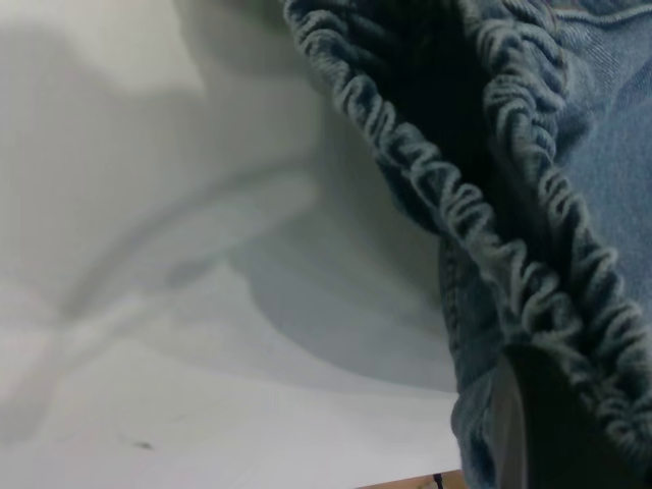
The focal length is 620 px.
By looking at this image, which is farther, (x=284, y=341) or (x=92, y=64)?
(x=284, y=341)

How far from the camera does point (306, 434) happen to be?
0.864ft

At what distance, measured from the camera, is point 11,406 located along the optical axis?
0.18 m

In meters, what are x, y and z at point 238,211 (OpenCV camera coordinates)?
(-0.030, -0.013, 0.197)

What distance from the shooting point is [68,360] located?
0.18m

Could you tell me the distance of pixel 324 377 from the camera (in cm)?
25.4

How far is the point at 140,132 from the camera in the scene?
0.554 feet

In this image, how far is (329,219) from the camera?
21.9 cm

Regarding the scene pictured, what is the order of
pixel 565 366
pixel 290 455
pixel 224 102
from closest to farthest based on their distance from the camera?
pixel 565 366 → pixel 224 102 → pixel 290 455

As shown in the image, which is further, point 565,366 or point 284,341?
point 284,341

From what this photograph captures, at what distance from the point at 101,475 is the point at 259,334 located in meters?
0.07

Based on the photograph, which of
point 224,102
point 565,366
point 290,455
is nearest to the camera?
point 565,366

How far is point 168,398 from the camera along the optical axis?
0.21 meters

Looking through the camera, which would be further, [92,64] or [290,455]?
[290,455]

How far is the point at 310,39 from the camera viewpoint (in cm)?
14.7

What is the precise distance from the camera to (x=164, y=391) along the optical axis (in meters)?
0.21

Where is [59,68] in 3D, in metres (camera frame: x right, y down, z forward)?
(-0.065, -0.044, 0.151)

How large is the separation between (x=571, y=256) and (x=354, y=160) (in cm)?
10.3

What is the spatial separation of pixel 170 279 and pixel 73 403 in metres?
0.05

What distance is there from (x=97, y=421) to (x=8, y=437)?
2.5 cm

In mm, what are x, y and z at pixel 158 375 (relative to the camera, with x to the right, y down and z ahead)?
(-57, 41, 206)
